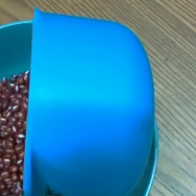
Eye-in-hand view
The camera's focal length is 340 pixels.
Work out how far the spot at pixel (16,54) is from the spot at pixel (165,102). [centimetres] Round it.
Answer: 14 centimetres.
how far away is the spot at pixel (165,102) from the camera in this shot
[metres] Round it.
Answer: 0.32 metres.
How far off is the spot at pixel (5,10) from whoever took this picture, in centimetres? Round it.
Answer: 36 centimetres.
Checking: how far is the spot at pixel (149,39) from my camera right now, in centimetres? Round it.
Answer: 34 centimetres.
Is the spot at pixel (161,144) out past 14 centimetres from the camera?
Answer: Yep.
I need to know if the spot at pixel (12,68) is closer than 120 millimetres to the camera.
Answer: Nope.
